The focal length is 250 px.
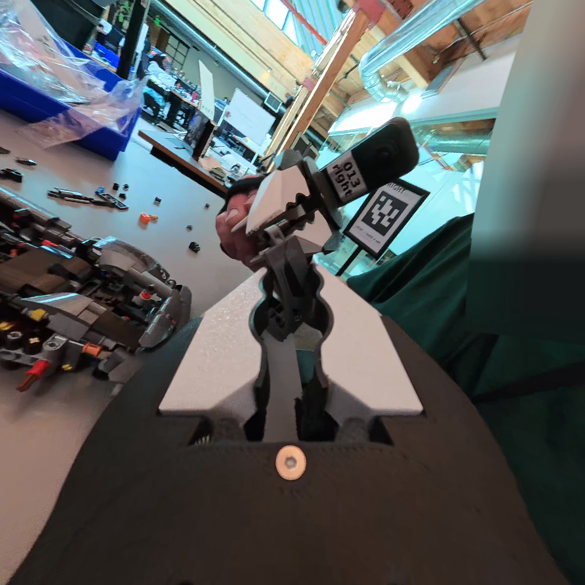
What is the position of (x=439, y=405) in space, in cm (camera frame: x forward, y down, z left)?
(6.3, 2.9, -3.8)

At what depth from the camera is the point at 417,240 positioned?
116.36 inches

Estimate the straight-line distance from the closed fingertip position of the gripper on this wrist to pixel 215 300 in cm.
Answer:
17.4

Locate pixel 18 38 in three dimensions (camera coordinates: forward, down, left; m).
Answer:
(0.348, -0.361, 0.389)

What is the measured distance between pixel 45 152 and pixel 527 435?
609 mm

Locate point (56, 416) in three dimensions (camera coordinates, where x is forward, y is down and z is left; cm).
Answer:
(13.2, 6.7, 12.7)

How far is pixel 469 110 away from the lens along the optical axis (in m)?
2.565

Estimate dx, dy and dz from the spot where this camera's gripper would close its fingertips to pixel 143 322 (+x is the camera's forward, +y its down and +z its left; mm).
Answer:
(25, 37, 108)

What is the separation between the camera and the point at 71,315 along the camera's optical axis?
0.427 ft

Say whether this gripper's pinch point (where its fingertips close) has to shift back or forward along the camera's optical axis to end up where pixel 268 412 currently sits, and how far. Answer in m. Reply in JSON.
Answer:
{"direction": "forward", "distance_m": 0.064}

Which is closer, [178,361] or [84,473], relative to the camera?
[84,473]

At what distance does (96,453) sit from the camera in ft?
0.177

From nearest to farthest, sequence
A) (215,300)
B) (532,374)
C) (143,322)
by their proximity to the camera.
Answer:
(143,322), (532,374), (215,300)

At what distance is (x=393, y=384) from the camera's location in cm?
6.9

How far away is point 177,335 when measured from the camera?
0.279 feet

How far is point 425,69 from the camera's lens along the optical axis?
3.338m

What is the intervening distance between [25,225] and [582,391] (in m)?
0.426

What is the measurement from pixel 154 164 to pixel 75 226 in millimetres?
384

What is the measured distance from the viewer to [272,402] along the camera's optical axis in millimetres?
226

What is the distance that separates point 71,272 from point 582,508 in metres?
0.361

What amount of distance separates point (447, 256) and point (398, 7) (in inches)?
174.55

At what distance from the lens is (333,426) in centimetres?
24.9

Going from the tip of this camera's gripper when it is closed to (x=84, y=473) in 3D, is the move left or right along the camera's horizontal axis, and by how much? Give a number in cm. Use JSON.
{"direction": "left", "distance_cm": 4.3}

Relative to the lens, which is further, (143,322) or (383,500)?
(143,322)

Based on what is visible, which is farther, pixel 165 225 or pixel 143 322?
pixel 165 225

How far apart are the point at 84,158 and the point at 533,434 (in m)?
0.630

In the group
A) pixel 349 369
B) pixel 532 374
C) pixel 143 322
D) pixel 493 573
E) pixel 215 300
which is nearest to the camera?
pixel 493 573
